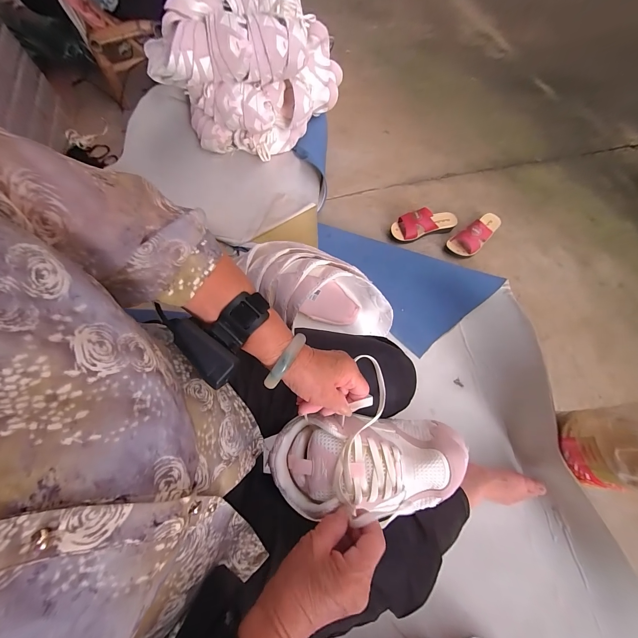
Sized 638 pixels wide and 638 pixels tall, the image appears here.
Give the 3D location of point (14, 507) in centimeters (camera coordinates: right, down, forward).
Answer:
(-14.4, 8.9, 13.5)

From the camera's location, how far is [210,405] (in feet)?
0.954

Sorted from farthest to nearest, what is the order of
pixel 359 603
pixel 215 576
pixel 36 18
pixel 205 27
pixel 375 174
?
pixel 36 18 → pixel 375 174 → pixel 205 27 → pixel 215 576 → pixel 359 603

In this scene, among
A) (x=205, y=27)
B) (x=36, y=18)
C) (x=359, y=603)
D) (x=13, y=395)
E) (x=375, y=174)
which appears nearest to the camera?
(x=13, y=395)

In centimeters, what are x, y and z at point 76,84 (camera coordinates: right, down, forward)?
(-95.7, -92.4, 112.8)

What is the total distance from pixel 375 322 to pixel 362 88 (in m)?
1.254

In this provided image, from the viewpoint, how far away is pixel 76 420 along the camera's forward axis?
0.521 ft

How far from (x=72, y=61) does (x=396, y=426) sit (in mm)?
1835

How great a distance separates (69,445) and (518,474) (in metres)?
0.796

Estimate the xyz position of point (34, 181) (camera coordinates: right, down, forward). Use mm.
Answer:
(-173, -84, 174)

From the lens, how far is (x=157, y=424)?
0.627 ft

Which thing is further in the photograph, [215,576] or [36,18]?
[36,18]

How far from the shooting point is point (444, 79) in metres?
1.344

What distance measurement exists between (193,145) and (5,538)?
4.217ft

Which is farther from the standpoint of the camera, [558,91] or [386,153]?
[558,91]

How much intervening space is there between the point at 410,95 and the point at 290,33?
2.362 feet

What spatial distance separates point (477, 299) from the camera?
2.587 ft

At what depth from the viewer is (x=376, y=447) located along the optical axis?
0.332 m

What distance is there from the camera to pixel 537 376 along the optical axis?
70.6cm

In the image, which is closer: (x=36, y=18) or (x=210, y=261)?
(x=210, y=261)

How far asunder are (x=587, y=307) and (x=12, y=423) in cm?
120.3

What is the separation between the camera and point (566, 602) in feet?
1.847

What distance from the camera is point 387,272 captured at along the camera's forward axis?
0.843m
